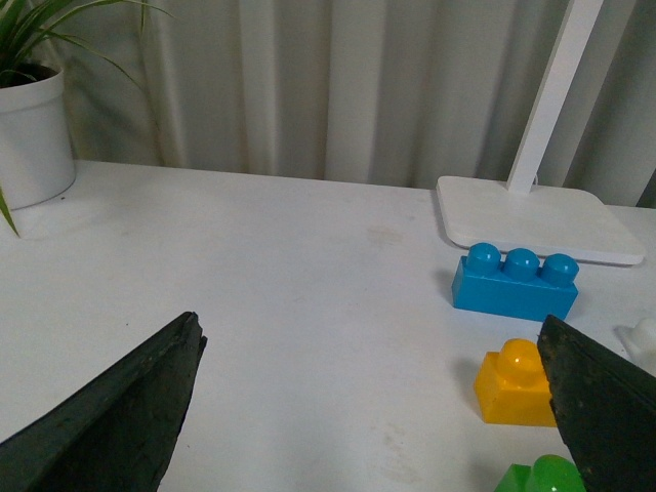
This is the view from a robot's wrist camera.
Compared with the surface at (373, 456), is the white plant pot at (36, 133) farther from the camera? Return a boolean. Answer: True
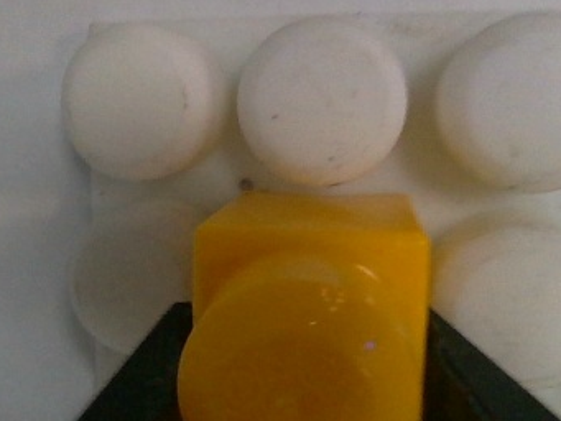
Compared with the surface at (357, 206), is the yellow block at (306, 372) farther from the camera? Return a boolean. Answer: False
